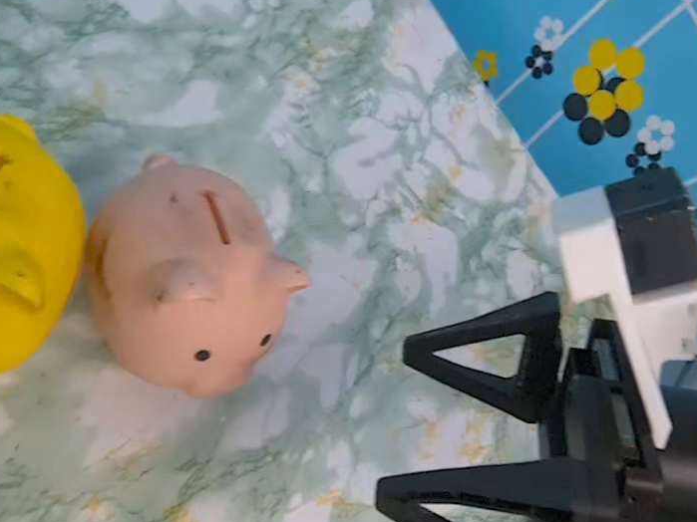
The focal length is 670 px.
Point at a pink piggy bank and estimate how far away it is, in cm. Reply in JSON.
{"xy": [194, 288], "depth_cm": 31.1}
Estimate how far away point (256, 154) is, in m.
0.499
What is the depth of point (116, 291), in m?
0.329
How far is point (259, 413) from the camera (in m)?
0.430
